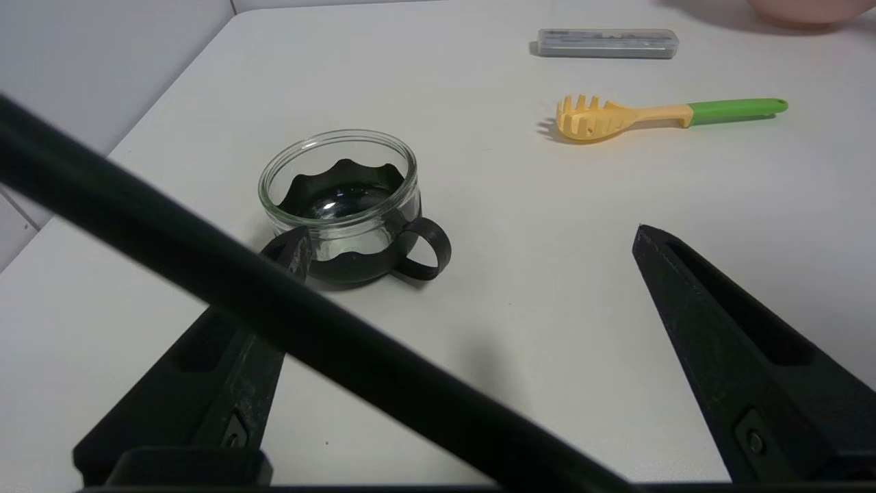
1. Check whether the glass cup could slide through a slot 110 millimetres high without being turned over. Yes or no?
Yes
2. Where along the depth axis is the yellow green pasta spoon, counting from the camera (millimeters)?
I'd say 298 millimetres.
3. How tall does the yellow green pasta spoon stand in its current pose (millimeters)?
It's 19 millimetres tall.
